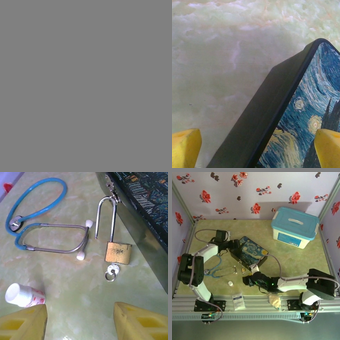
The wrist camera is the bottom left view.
Q1. I need to point straight at the starry-night tin at (153, 213). How much left/right, how much up/down in centimeters?
A1. right: 5.4 cm / up: 5.9 cm

Q2. Compute the distance between the fingertips and the brass padlock at (118, 253). (Unit: centimeters)
A2. about 9.7 cm

Q3. Give me the in-plane correction for aiming the gripper at the blue-tubed stethoscope at (34, 224). (Unit: centimeters)
A3. left: 9.6 cm / up: 1.1 cm

Q4. Is the gripper pointing at the small white cylinder at (22, 295) tightly enough, meaning within 3.6 cm?
A4. no

Q5. State the lateral offset of the key at (111, 271) with respect to the gripper tips. (Unit: centimeters)
A5. right: 4.3 cm

Q6. Would the starry-night tin at (153, 213) remain out ahead of the end effector after it moves 8 cm forward?
A6. no

Q7. How far is the small white cylinder at (22, 295) beyond where the jaws currently end, along the gripper axis in centimeters?
A7. about 6.7 cm

